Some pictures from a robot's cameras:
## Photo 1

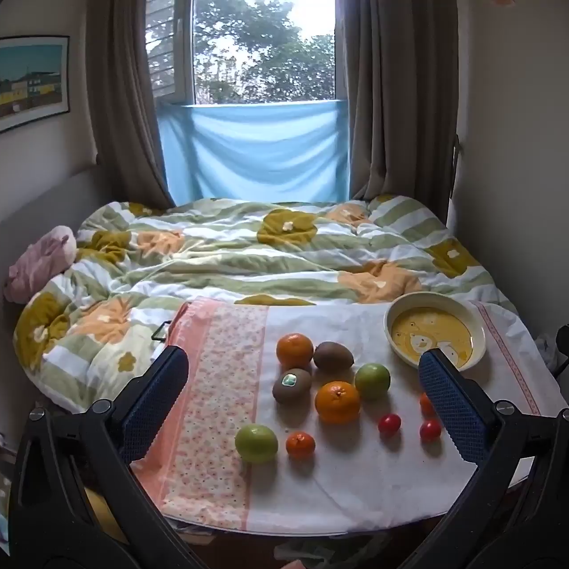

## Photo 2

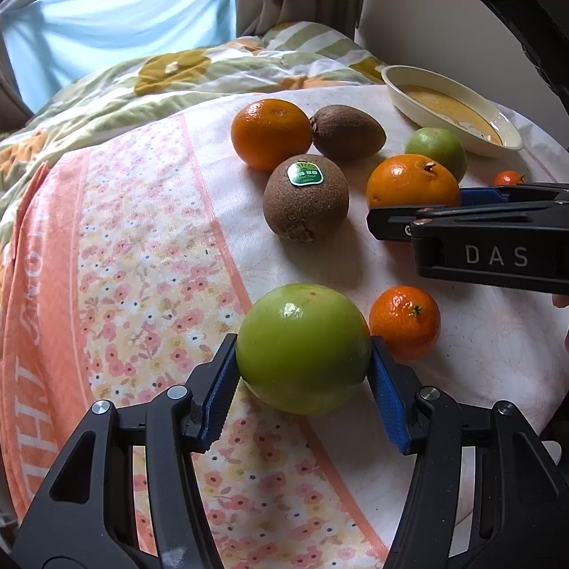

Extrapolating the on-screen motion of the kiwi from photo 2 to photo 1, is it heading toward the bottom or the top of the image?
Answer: the bottom
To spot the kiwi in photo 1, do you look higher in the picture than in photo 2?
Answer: no
